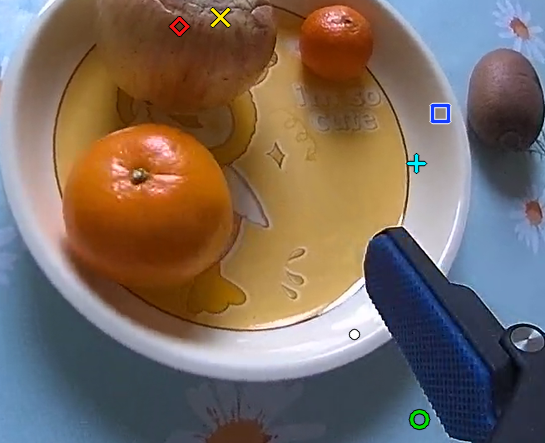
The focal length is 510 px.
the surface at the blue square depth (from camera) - 229 mm
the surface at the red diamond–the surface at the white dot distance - 125 mm
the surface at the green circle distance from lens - 214 mm
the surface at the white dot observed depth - 185 mm
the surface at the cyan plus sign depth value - 236 mm
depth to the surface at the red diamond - 160 mm
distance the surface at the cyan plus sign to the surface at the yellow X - 120 mm
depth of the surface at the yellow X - 164 mm
